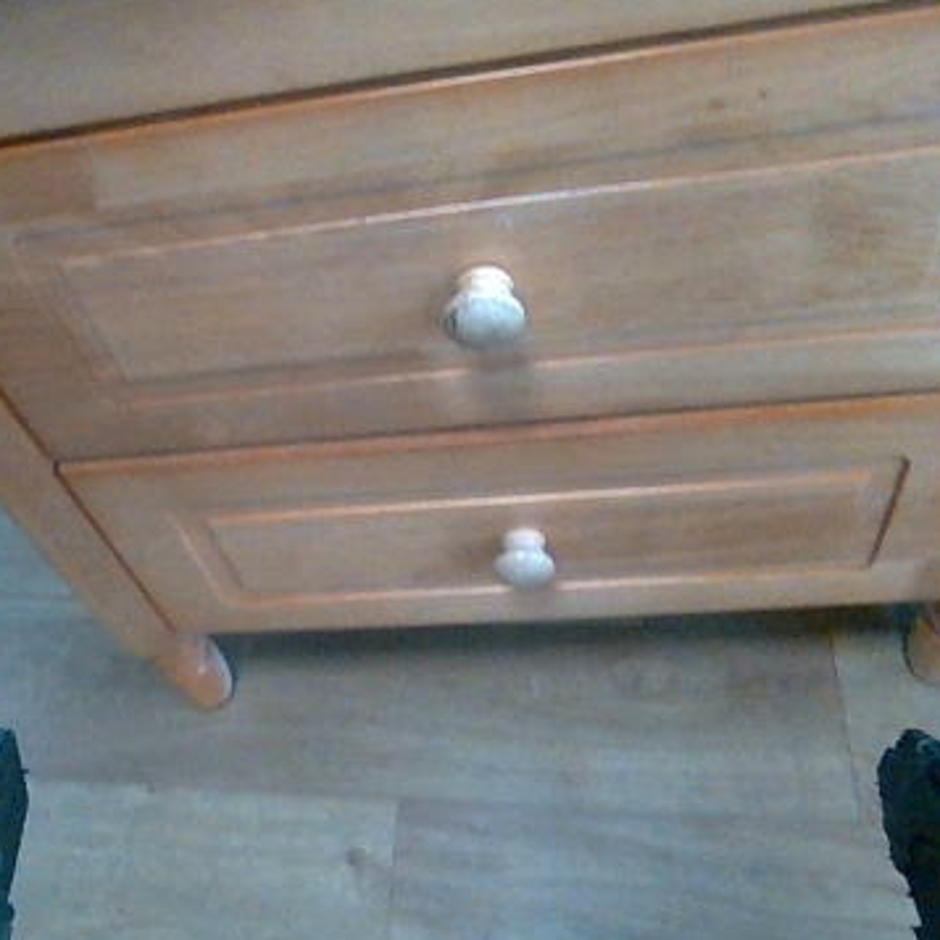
- I'm curious how wide the drawer knob located at [483, 317] is. I need it in centimeters. No need to be exact.
= 2
